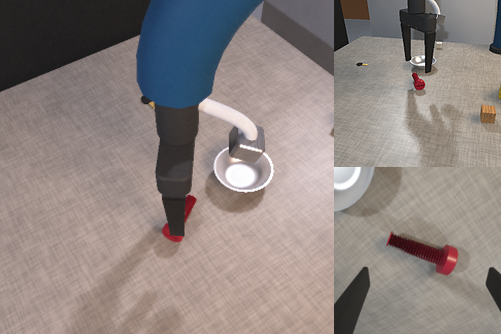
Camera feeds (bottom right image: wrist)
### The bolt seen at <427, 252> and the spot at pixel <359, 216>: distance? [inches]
Around 3.2in, point to point.

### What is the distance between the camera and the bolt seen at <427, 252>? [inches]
About 6.2in.

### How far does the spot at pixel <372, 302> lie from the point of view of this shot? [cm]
Roughly 21.1cm from the viewpoint.

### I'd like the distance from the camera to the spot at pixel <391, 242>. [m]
Approximately 0.152m.

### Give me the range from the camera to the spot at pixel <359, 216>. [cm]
I'd estimate 16.4cm.

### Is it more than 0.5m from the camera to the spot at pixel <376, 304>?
nope

